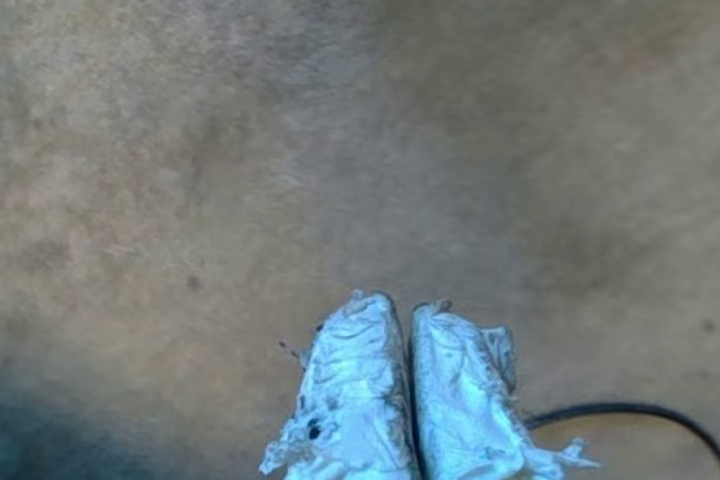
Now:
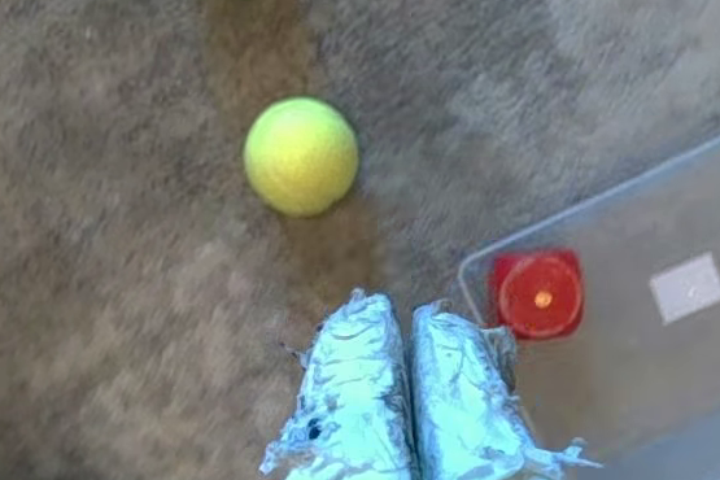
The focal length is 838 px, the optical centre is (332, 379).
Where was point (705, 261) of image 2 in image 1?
out of view
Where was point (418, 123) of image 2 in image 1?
out of view
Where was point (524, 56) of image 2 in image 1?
out of view
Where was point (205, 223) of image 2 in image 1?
out of view
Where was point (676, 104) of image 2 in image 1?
out of view
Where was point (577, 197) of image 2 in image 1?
out of view
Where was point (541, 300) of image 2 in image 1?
out of view
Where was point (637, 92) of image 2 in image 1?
out of view
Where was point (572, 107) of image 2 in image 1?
out of view
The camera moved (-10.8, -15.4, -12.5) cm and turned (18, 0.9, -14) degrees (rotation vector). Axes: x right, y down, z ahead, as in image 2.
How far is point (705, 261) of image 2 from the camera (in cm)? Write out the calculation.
Match in image 1: out of view, so can't triangulate
Depth by eye ≈ 51.8 cm
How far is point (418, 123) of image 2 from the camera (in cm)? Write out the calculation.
Match in image 1: out of view, so can't triangulate
Depth by eye ≈ 51.4 cm
